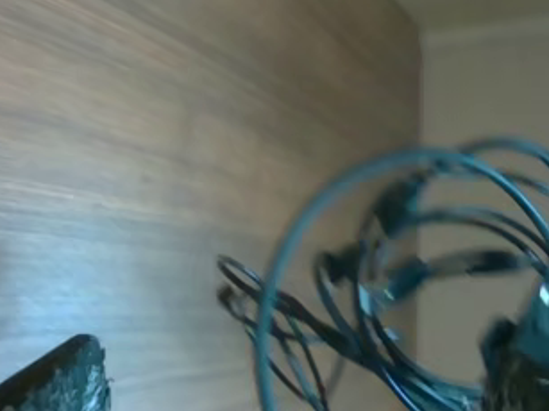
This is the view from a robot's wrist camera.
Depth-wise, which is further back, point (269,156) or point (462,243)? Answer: point (462,243)
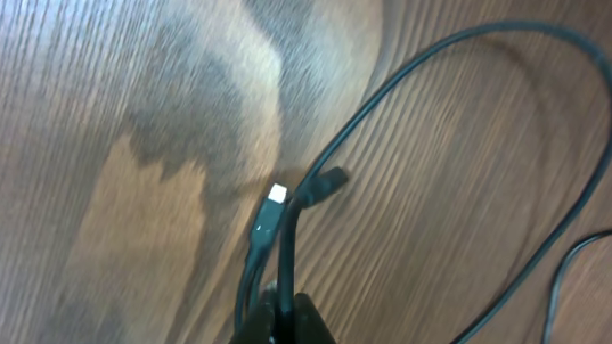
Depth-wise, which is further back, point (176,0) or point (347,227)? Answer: point (347,227)
